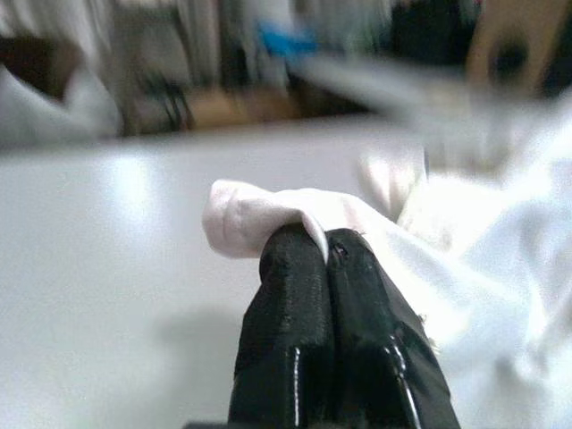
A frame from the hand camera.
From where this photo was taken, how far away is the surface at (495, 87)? 906 millimeters
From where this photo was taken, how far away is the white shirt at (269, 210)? 91 millimeters
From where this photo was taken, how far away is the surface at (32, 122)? 881 millimeters
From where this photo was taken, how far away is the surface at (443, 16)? 982 millimeters
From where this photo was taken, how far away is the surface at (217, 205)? 103 millimeters
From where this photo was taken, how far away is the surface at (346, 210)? 110 millimeters
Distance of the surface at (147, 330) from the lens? 245 millimeters
